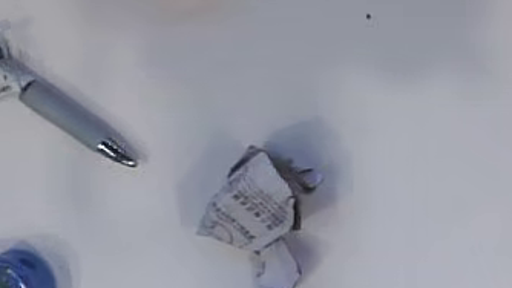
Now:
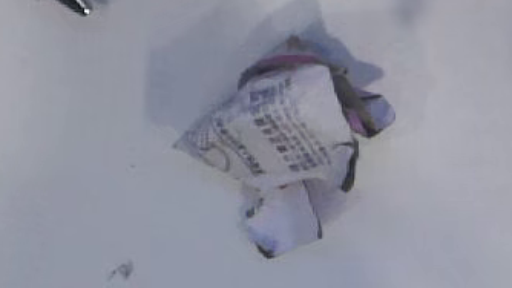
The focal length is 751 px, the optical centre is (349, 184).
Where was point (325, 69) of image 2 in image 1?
[264, 153]
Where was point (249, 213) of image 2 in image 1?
[258, 275]
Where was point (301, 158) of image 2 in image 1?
[271, 218]
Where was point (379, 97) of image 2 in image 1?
[311, 170]
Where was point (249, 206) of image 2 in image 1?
[257, 270]
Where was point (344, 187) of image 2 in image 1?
[295, 226]
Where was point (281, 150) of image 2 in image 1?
[257, 216]
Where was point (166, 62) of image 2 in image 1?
[185, 185]
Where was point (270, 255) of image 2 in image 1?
out of view
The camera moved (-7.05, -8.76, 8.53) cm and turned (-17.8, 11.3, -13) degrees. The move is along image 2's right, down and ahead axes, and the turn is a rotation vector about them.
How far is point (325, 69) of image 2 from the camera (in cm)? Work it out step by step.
Same point in image 1: (264, 153)
Lens distortion: small
Without the rotation = (264, 153) rotated by (17.8, -11.3, 13) degrees = (136, -137)
Disparity in y = -137 - 69 = -206 px
Pixels from centre = -137 - 184 = -321 px
Depth = (focal length × move down - pixels from centre × move ahead) / disparity = (751 × (-8.76) - (-321) × 8.53) / (-206) = (-6578.76 - (-2738.13)) / (-206) = -3840.63 / (-206) = 18.6 cm
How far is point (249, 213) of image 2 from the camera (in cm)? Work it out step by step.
Same point in image 1: (258, 275)
Lens distortion: small
Without the rotation = (258, 275) rotated by (17.8, -11.3, 13) degrees = (107, -3)
Disparity in y = -3 - 213 = -216 px
Pixels from centre = -3 - 184 = -187 px
Depth = (focal length × move down - pixels from centre × move ahead) / disparity = (751 × (-8.76) - (-187) × 8.53) / (-216) = (-6578.76 - (-1595.11)) / (-216) = -4983.65 / (-216) = 23.1 cm
